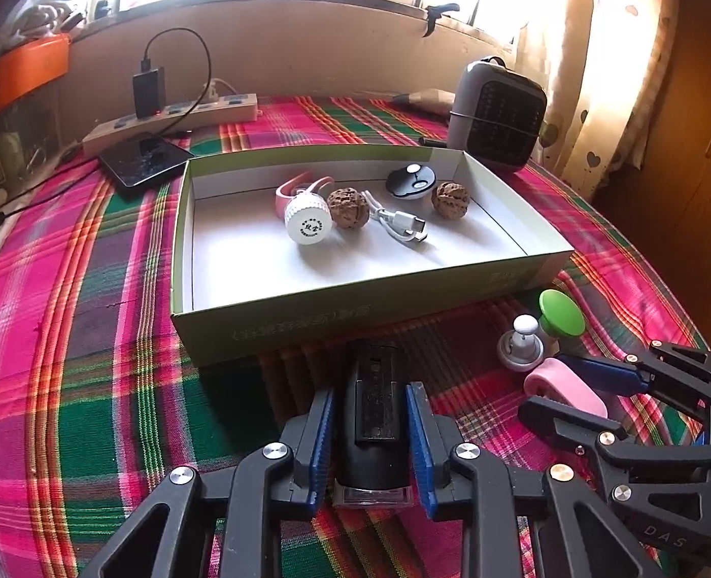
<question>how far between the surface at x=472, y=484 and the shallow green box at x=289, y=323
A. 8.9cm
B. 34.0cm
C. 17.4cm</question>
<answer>A</answer>
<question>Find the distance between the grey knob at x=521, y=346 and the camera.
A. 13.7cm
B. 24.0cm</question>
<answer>A</answer>
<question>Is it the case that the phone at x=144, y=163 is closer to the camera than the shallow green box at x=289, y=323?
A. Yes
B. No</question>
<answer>B</answer>
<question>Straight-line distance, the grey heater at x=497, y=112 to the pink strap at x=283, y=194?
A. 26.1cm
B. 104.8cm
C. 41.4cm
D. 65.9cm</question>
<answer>A</answer>
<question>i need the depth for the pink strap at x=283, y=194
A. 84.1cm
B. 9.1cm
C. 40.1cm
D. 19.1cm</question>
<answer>D</answer>
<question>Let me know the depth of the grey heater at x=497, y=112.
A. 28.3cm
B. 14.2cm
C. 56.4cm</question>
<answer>A</answer>
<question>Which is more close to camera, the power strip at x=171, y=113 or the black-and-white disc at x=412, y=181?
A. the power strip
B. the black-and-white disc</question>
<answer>B</answer>
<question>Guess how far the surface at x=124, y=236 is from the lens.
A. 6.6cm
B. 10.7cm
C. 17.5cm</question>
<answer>C</answer>
